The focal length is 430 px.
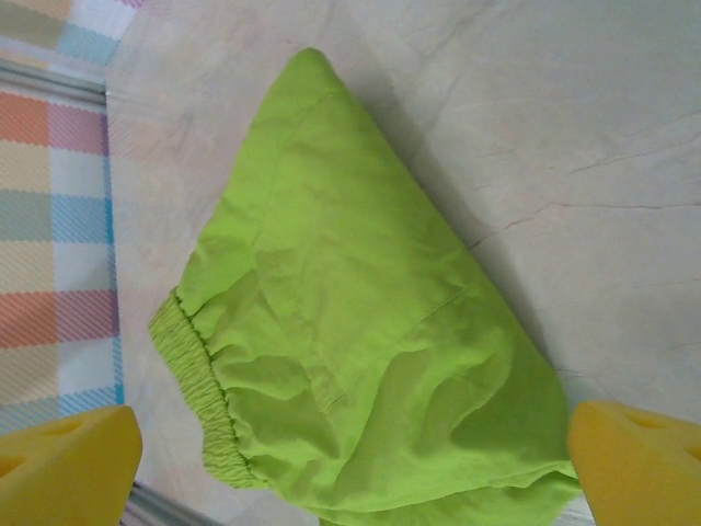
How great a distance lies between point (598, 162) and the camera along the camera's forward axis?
20.0 centimetres

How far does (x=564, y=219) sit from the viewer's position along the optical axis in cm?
21.1

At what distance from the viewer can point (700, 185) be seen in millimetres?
174

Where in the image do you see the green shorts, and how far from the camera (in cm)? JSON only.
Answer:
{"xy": [363, 363], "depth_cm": 23.7}

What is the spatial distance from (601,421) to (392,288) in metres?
0.14

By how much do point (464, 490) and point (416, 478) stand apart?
0.02 meters

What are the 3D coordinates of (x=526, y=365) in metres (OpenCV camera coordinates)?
(0.085, 0.047, 0.201)

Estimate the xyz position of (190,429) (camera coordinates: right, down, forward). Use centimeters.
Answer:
(-18.7, 19.8, 51.6)

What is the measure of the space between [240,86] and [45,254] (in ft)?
1.75

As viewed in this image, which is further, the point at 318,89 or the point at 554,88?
the point at 318,89

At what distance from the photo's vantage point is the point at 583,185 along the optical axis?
0.673ft

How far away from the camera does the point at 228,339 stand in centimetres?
32.9

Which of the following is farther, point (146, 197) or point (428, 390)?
point (146, 197)

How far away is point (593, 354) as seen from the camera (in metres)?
0.20

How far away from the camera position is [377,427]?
0.23 metres

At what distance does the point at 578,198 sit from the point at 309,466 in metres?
0.22

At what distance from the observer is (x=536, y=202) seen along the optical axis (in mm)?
222

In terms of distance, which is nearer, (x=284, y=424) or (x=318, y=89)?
(x=318, y=89)
